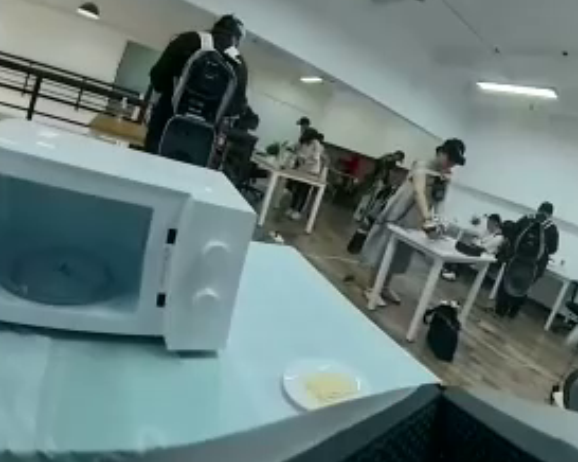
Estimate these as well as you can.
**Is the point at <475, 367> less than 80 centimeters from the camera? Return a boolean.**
false

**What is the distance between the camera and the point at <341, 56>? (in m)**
It's 3.970 meters away.

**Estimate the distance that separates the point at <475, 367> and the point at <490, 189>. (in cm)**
~330.3 centimeters

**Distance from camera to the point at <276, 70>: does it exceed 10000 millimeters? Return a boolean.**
false

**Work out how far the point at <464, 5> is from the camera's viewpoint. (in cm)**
It's roughly 282.0 centimeters from the lens.

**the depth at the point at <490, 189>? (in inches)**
That's 164.3 inches.

